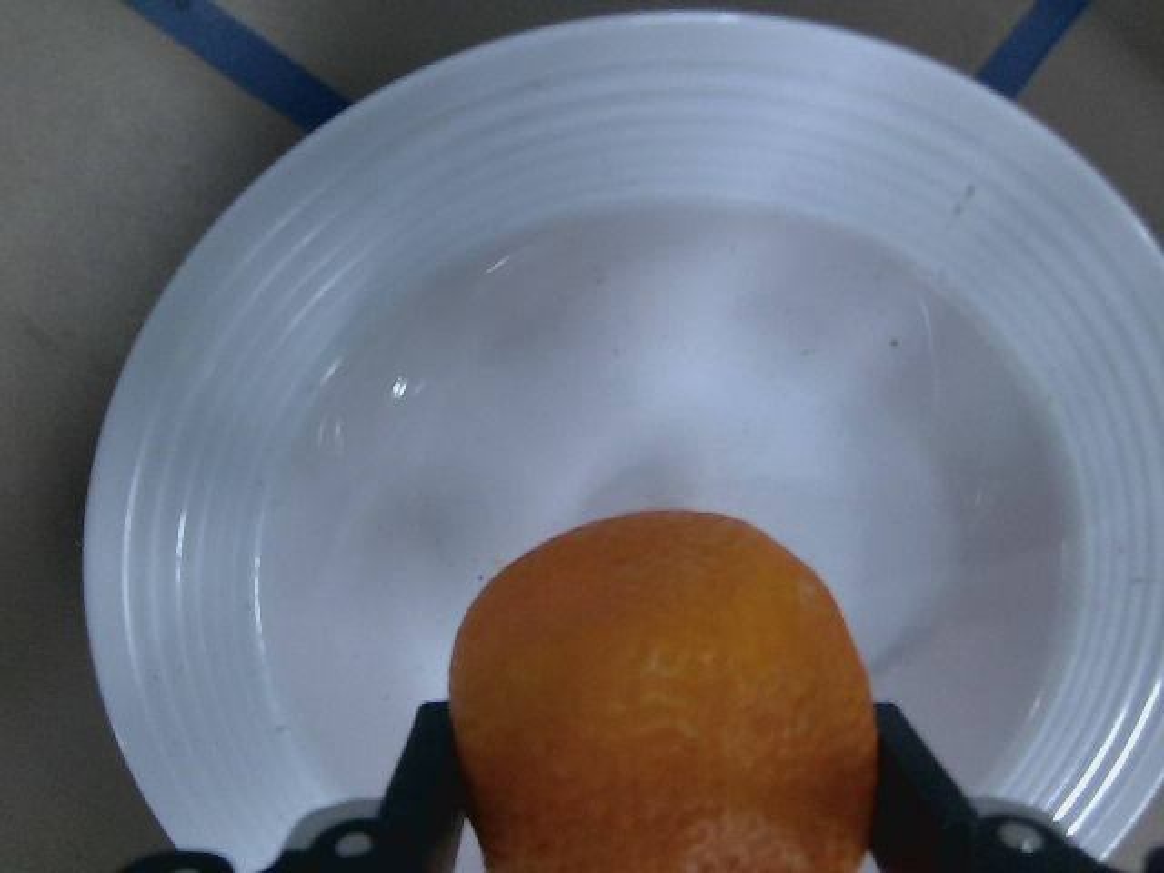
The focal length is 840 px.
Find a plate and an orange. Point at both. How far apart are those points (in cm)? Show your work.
Plate: pixel (753, 268), depth ≈ 15.9 cm
Orange: pixel (661, 704), depth ≈ 12.3 cm
Difference across the image ≈ 7.4 cm
Depth difference = 15.9 - 12.3 = 3.6 cm
Total distance = √(difference across the image² + depth difference²) = √(7.4² + 3.6²) = 8.2 cm
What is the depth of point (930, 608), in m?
0.189
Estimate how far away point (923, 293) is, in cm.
15.7
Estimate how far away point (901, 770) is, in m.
0.129
